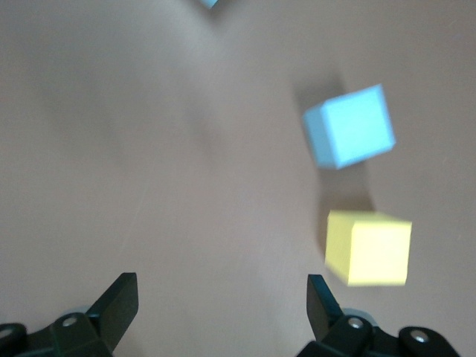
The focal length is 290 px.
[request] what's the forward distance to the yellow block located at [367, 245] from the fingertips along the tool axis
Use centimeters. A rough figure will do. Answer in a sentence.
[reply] The axial distance from the jaws to the yellow block located at [367, 245] is 12 centimetres.
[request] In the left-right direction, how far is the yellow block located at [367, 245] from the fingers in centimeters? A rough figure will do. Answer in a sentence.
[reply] Lining my fingers up with the yellow block located at [367, 245] takes a sideways move of 14 centimetres right.
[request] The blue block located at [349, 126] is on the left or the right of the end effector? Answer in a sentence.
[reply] To line up with the blue block located at [349, 126], the gripper must shift right.
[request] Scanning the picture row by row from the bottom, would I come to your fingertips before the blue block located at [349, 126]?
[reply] Yes.
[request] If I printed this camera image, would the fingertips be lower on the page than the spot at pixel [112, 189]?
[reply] Yes.
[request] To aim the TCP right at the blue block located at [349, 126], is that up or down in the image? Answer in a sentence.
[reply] As shown by the wrist cam, the gripper reaches the blue block located at [349, 126] in aim by moving up.
